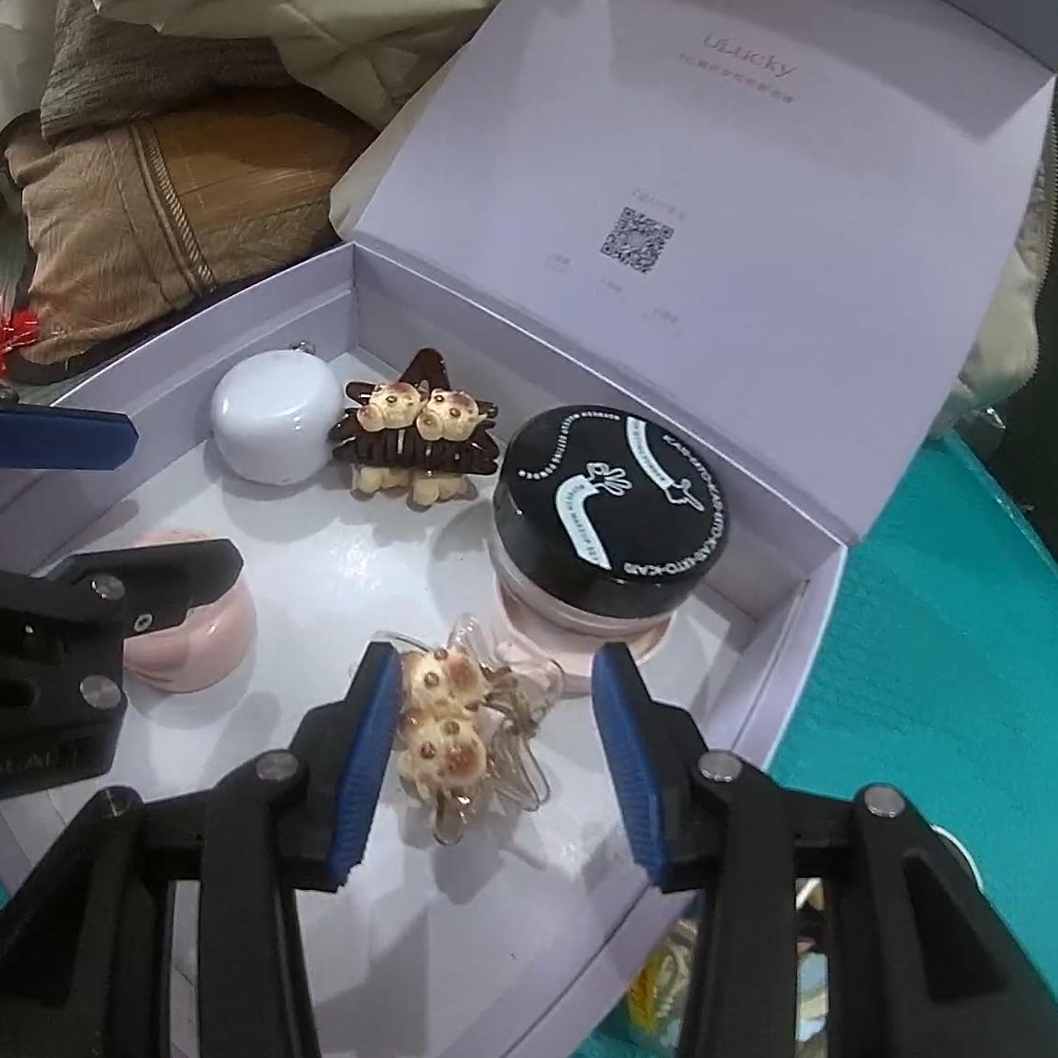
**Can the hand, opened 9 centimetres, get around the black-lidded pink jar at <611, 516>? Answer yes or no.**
Yes

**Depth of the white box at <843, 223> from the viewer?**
13.8 centimetres or so.

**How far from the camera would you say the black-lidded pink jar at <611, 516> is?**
Roughly 14.4 centimetres.

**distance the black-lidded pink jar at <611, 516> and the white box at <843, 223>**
Looks like 12.0 centimetres.

